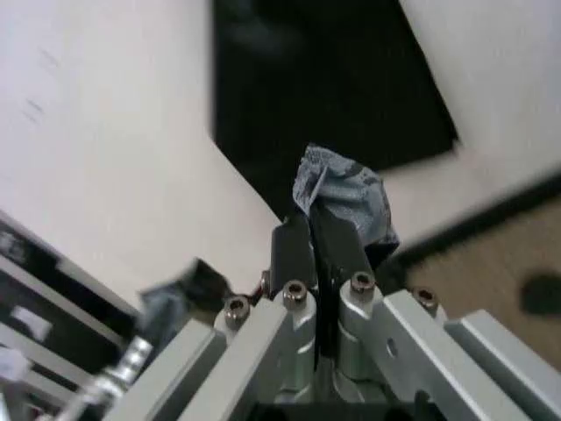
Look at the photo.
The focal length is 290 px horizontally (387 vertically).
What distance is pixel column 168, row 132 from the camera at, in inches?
21.2 inches.
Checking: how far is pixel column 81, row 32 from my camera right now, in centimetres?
45.8 centimetres.
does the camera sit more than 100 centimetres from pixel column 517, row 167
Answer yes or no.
No.
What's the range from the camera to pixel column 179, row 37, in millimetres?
445 millimetres.
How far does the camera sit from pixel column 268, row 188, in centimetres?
51.8 centimetres.
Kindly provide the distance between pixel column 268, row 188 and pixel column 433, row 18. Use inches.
12.3 inches.
